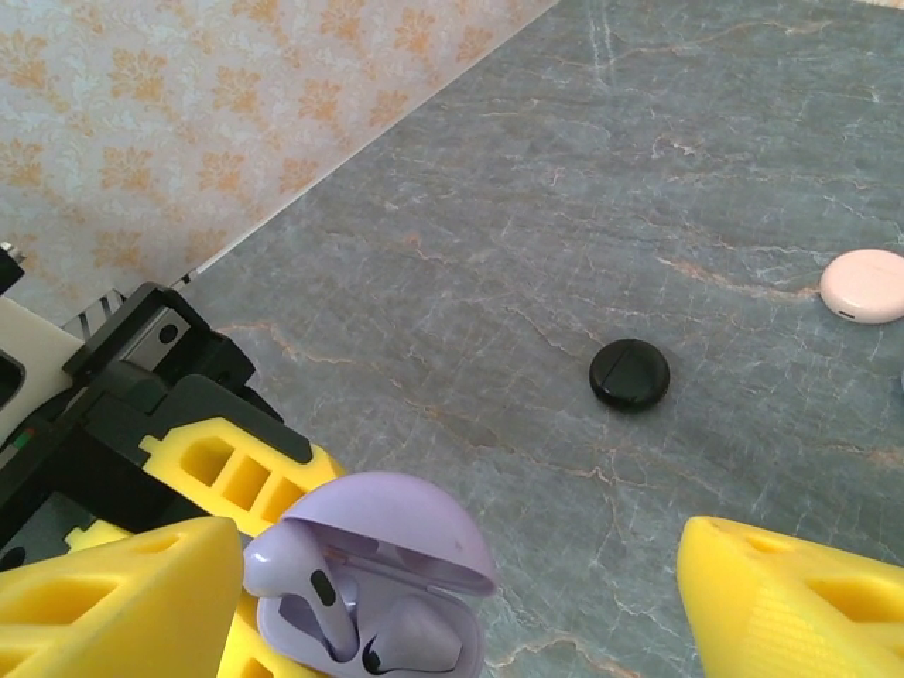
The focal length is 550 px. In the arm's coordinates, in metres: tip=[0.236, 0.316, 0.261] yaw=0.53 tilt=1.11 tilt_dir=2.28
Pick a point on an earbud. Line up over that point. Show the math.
Earbud: at (413, 639)
Going straight down, the gripper lands at: (495, 570)
Offset right in the image ~ -0.019 m
Offset up in the image ~ -0.011 m
Image right, in the arm's axes = (cos(yaw), sin(yaw)) = (cos(0.53), sin(0.53)) = (0.863, 0.506)
Image up, in the arm's axes = (-sin(yaw), cos(yaw)) = (-0.506, 0.863)
Move = offset right * image right + offset up * image up = -0.019 * (0.863, 0.506) + (-0.011) * (-0.506, 0.863) = (-0.011, -0.019) m
Goal = tip + move = (0.236, 0.316) + (-0.011, -0.019) = (0.225, 0.297) m
Length of the move = sqrt((-0.011)**2 + (-0.019)**2) = 0.022 m
Lined up to begin with (within 0.02 m)? 0.022 >= 0.02, so no
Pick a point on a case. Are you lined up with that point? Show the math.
Case: at (397, 537)
Going straight down, the gripper lands at: (495, 570)
Offset right in the image ~ -0.018 m
Offset up in the image ~ 0.006 m
Image right, in the arm's axes = (cos(yaw), sin(yaw)) = (cos(0.53), sin(0.53)) = (0.863, 0.506)
Image up, in the arm's axes = (-sin(yaw), cos(yaw)) = (-0.506, 0.863)
Move = offset right * image right + offset up * image up = -0.018 * (0.863, 0.506) + 0.006 * (-0.506, 0.863) = (-0.019, -0.004) m
Goal = tip + move = (0.236, 0.316) + (-0.019, -0.004) = (0.217, 0.312) m
Length of the move = sqrt((-0.019)**2 + (-0.004)**2) = 0.019 m
Lined up (within 0.02 m)? 0.019 < 0.02, so yes
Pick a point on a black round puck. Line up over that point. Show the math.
Black round puck: at (629, 373)
Going straight down, the gripper lands at: (495, 570)
Offset right in the image ~ 0.034 m
Offset up in the image ~ 0.156 m
Image right, in the arm's axes = (cos(yaw), sin(yaw)) = (cos(0.53), sin(0.53)) = (0.863, 0.506)
Image up, in the arm's axes = (-sin(yaw), cos(yaw)) = (-0.506, 0.863)
Move = offset right * image right + offset up * image up = 0.034 * (0.863, 0.506) + 0.156 * (-0.506, 0.863) = (-0.050, 0.152) m
Goal = tip + move = (0.236, 0.316) + (-0.050, 0.152) = (0.186, 0.468) m
Length of the move = sqrt((-0.050)**2 + 0.152**2) = 0.160 m
Lined up to begin with (within 0.02 m)? 0.160 >= 0.02, so no
